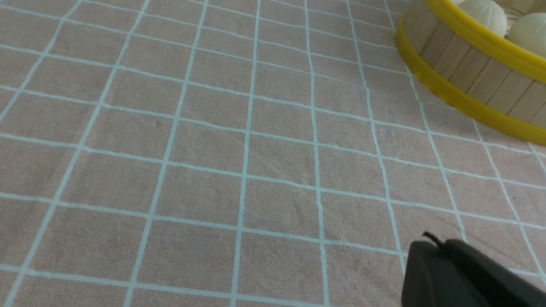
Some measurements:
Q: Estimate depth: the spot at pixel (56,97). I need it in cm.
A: 27.6 cm
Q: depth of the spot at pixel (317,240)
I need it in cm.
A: 25.1 cm
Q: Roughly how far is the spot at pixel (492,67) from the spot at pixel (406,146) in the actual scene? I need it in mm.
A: 98 mm
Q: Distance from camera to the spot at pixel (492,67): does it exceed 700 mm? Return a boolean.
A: false
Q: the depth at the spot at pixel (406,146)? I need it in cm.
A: 33.2 cm
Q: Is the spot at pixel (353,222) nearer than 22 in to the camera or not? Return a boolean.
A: true
